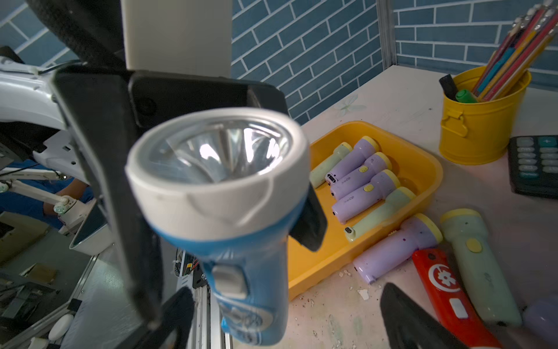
1. What depth does the camera see the spot at pixel [319, 95] at? No need to be exact.
28 inches.
2. Estimate the camera's range to the tray at [316, 266]. No need to be exact.
11 inches.
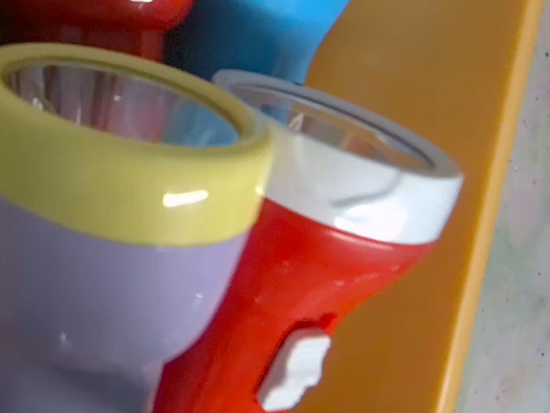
3. What depth does the camera see the spot at pixel [447, 205] at? No need to be exact.
4 inches.
4. Estimate the camera's range to the spot at pixel [542, 31]. No need to be exact.
12 inches.
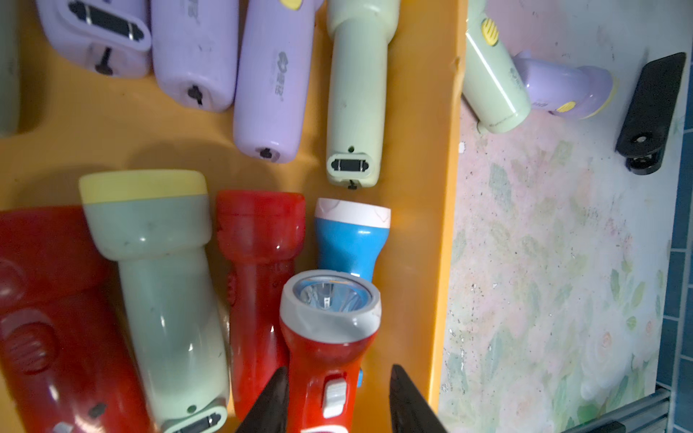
5. What depth does the camera see the red flashlight at [330, 337] at? No need to be exact.
4 inches.
6. Estimate the camera's range to the spot at pixel [441, 210]. No need to be exact.
5 inches.
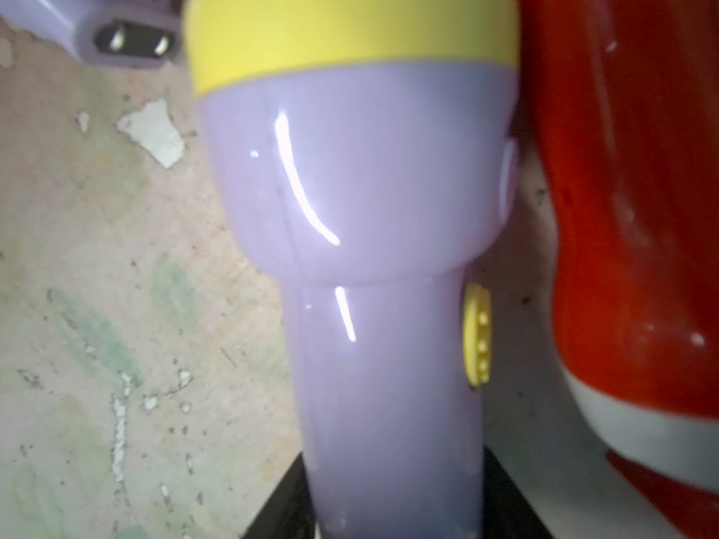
7. What depth does the camera see the spot at pixel [61, 451] at? No need to be exact.
5 inches.
8. Estimate the camera's range to the spot at pixel [101, 165]. No need to be exact.
4 inches.
